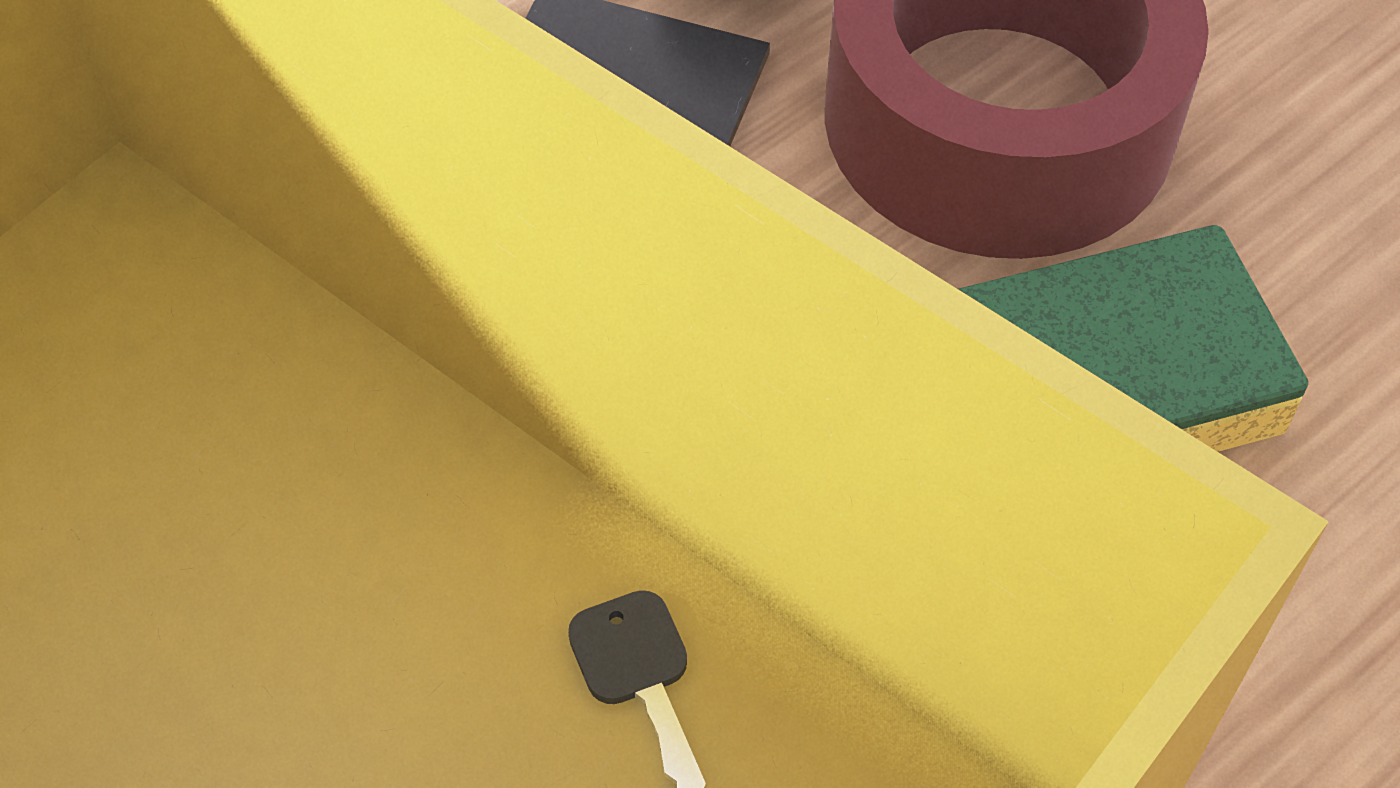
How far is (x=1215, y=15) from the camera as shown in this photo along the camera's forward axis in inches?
26.50

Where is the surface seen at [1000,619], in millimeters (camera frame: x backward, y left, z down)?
(-468, -69, 52)

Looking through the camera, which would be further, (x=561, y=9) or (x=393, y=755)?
(x=561, y=9)

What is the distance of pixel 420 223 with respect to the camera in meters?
0.529

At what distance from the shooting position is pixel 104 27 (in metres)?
0.580

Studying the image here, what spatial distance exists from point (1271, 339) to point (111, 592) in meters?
0.326

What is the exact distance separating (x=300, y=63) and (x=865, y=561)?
7.37 inches

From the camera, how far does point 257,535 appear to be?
1.840 feet

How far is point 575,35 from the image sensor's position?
2.162 feet

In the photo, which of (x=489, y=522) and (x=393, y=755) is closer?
(x=393, y=755)

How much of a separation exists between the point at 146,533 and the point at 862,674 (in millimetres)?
199

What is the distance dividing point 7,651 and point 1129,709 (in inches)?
11.50

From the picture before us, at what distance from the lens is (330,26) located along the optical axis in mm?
486

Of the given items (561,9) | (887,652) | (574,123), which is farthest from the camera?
(561,9)

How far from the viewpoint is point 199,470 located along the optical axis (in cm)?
57.2

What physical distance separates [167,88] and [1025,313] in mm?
251

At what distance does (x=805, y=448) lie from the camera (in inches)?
18.65

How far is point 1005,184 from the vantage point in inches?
23.18

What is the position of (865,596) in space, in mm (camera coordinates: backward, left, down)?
(-507, -41, 50)

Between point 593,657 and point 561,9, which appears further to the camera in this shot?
point 561,9

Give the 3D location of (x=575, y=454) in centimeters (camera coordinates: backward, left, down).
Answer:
(-56.7, 3.5, 1.7)

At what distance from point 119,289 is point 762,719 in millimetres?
233

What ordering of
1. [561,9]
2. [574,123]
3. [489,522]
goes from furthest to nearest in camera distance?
[561,9] → [489,522] → [574,123]
